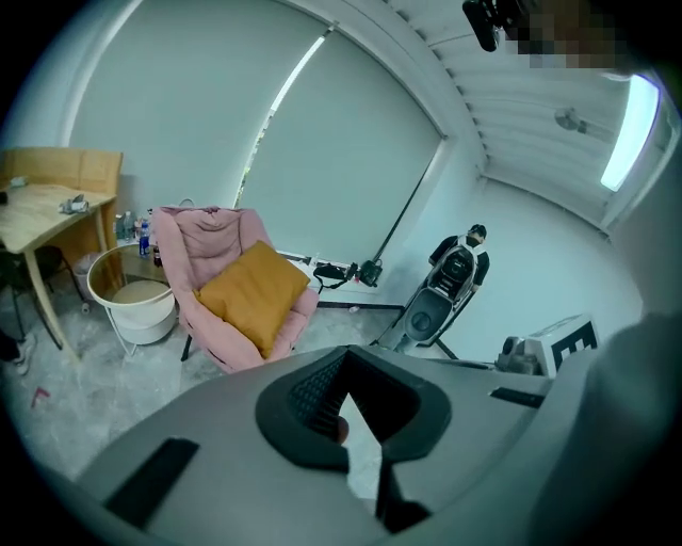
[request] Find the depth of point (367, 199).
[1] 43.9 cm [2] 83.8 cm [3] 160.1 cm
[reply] [3]
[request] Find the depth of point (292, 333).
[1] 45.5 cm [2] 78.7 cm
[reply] [2]
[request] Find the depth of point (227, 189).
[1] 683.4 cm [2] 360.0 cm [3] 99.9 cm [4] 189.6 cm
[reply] [3]
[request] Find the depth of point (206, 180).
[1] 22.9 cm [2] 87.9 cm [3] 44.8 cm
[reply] [2]
